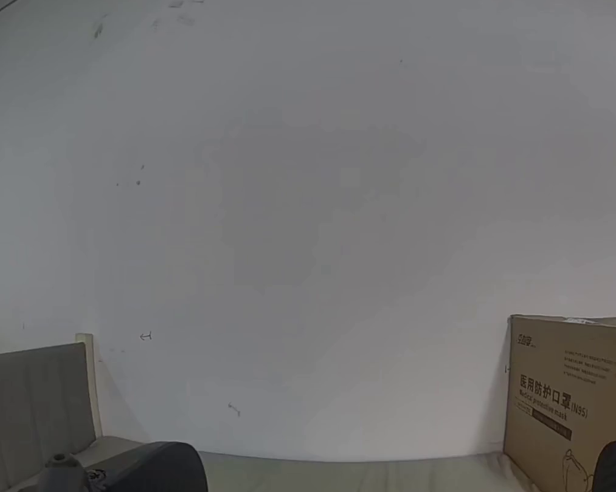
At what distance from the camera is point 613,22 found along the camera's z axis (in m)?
1.045

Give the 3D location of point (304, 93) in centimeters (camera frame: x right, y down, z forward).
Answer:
(-3.3, -55.1, 119.7)

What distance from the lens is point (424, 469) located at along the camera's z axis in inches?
33.97

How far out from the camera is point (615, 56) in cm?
103.2

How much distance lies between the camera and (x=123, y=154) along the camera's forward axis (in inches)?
49.60

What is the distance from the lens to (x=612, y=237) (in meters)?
0.958

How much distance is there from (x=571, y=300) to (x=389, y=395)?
2.426 feet

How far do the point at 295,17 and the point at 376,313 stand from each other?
4.020 ft

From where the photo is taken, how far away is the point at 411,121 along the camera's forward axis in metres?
1.130

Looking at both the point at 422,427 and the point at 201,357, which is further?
the point at 201,357

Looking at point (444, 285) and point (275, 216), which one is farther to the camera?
point (275, 216)

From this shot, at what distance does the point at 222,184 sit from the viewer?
117.7 cm

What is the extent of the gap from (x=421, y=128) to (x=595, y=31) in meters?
1.149

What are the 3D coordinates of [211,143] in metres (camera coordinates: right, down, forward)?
(-0.357, -0.369, 1.210)

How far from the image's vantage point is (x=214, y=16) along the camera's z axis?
1328mm

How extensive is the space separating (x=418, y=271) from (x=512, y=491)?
73.0 centimetres

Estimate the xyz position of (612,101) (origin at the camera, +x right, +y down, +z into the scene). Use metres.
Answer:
(1.264, -0.707, 1.021)

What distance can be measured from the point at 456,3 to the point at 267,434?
6.080ft

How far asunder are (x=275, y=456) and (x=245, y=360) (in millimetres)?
339

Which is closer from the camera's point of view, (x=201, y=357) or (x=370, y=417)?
(x=370, y=417)

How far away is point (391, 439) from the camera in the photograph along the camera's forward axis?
0.974 m
